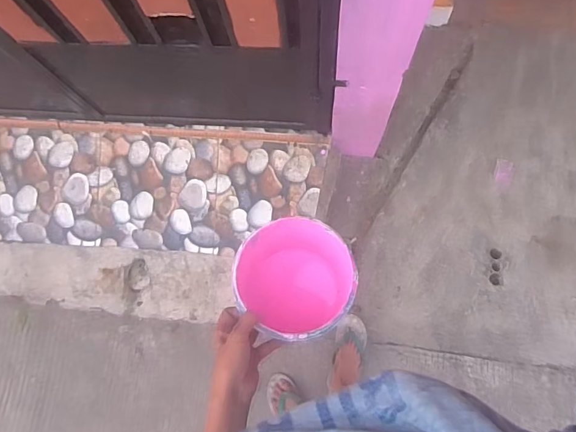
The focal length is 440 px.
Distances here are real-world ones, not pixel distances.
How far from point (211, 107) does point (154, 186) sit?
330mm

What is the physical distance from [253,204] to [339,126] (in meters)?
0.390

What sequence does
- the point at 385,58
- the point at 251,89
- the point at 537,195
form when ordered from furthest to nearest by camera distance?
the point at 537,195
the point at 251,89
the point at 385,58

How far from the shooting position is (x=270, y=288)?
0.746 m

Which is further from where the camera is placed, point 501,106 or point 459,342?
point 501,106

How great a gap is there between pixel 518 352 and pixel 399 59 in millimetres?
1074

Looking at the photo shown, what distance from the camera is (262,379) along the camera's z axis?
1422 millimetres

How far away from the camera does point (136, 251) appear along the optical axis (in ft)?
5.007

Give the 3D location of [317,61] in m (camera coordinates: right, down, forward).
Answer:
(0.069, -0.358, 1.012)

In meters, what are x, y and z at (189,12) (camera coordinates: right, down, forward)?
(-0.193, -0.400, 0.871)

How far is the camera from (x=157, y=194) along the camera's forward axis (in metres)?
1.511

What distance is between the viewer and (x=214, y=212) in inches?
58.68

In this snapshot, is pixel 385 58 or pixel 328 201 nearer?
pixel 385 58

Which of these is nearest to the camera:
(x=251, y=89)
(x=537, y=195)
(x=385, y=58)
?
(x=385, y=58)

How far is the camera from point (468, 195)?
62.33 inches

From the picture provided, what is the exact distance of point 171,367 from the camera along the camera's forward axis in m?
1.480

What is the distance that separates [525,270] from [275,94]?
107.3 cm

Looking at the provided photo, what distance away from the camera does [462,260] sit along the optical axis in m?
1.543

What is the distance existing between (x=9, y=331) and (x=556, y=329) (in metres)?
1.861

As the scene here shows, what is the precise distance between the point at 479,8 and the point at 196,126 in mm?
1214

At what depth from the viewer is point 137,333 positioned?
4.919 ft

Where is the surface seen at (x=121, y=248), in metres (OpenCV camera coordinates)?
(-0.571, 0.111, 1.527)
